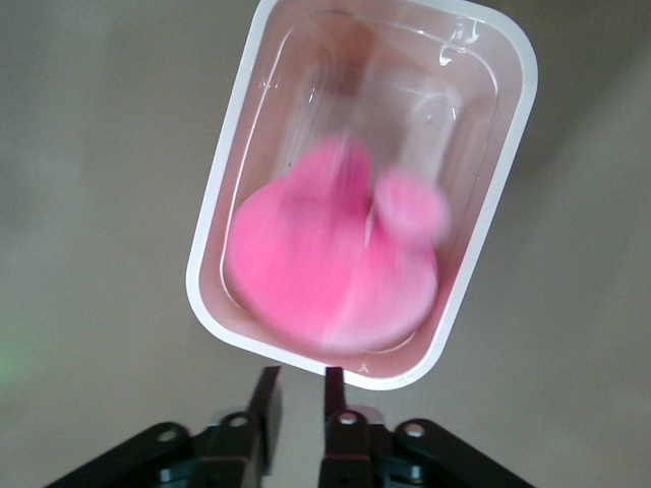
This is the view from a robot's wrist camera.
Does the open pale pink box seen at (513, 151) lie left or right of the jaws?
Confirmed: right.
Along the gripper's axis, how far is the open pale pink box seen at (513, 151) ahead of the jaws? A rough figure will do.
That'd be 16 centimetres.
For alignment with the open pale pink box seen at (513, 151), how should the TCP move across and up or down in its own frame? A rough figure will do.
Move the gripper 16 centimetres right and 12 centimetres up.
